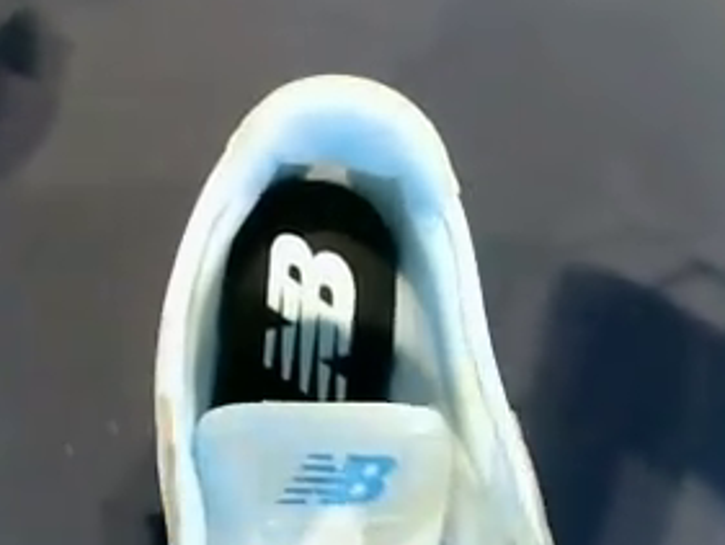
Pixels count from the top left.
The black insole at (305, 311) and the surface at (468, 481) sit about 0.071 metres from each other.
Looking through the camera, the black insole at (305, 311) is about 0.162 metres away.
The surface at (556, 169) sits 0.259 metres from the camera.
